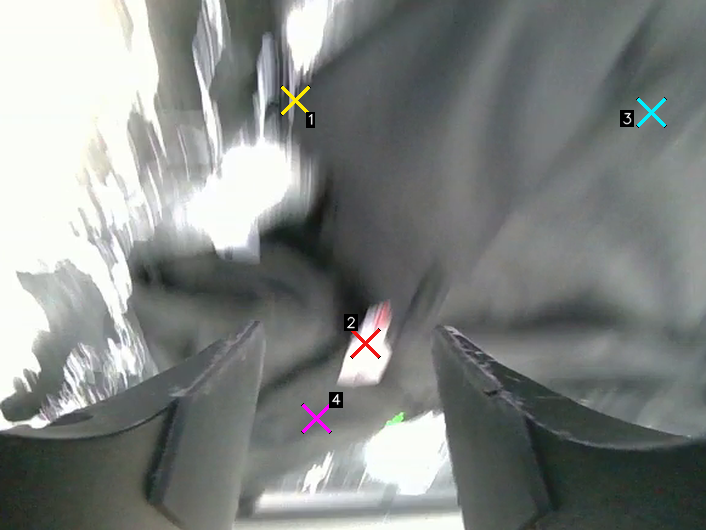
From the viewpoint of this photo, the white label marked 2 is 0.255 metres away.
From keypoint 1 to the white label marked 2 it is 0.134 metres.
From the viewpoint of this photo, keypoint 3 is 0.221 metres away.
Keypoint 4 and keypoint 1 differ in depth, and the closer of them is keypoint 1.
